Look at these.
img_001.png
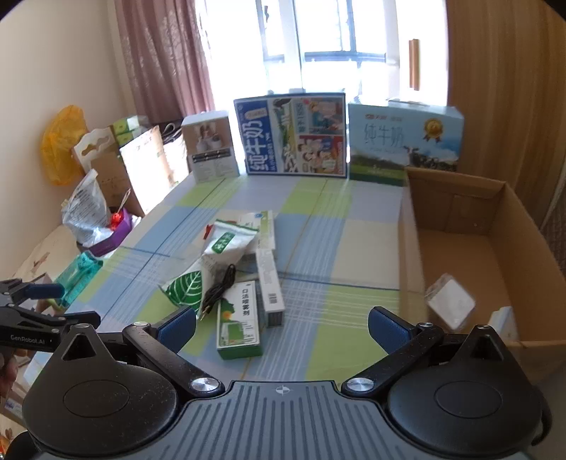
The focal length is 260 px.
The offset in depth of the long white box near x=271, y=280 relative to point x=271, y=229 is -11.3 cm.
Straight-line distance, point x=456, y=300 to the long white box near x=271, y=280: 26.2 cm.
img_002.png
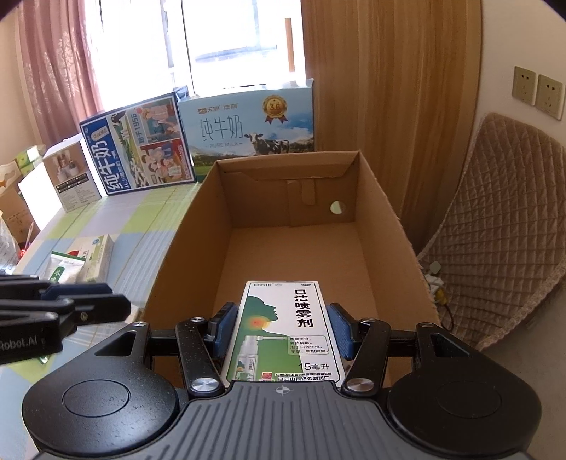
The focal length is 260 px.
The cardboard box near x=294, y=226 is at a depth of 43.4 cm.
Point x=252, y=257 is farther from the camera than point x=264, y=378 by 29.3 cm.
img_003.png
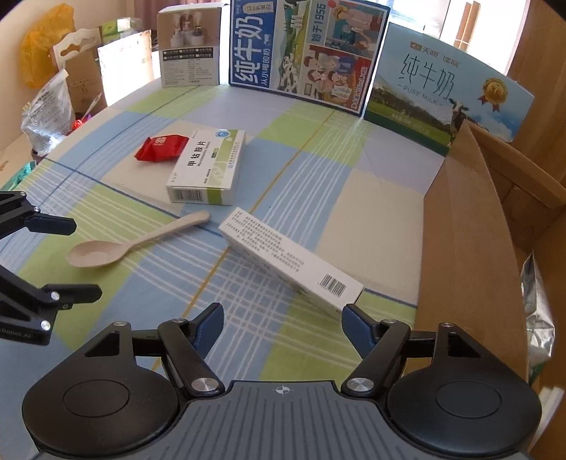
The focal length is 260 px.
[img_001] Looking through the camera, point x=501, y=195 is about 36.2 cm away.
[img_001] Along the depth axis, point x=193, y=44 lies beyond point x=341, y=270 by 79.0 cm.
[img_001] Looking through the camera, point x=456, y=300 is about 28.8 cm away.
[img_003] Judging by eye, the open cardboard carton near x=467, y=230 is 16.5 cm from the camera.
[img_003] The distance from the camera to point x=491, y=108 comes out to 28.7 cm.
